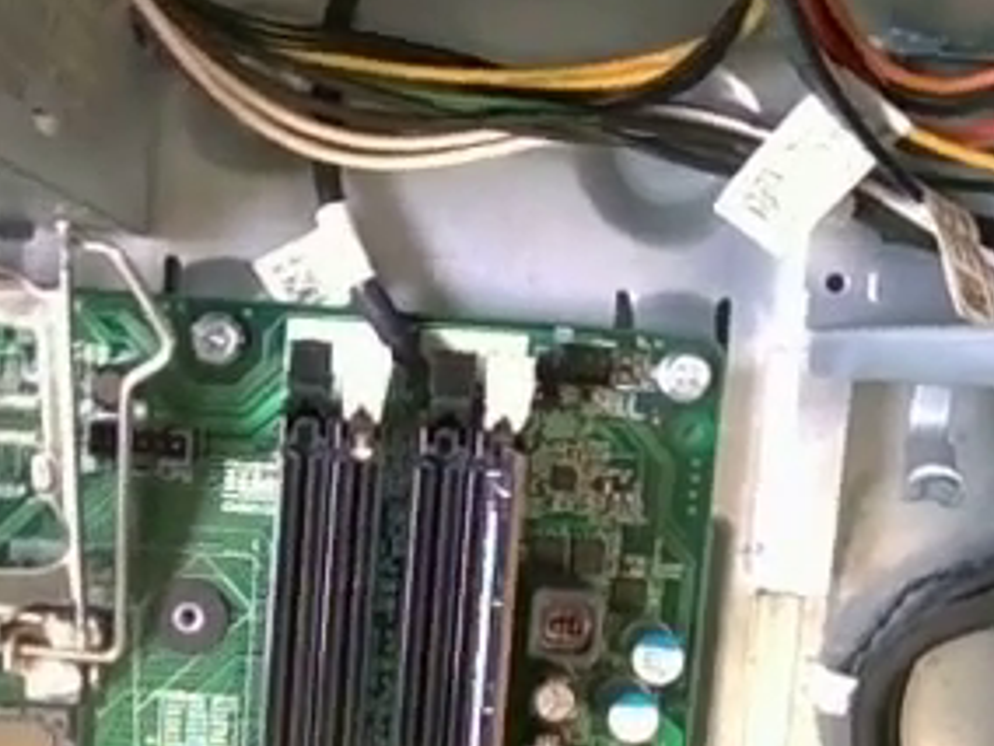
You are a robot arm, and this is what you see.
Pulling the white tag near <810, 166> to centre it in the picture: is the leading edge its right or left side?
Left
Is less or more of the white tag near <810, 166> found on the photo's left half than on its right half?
Less
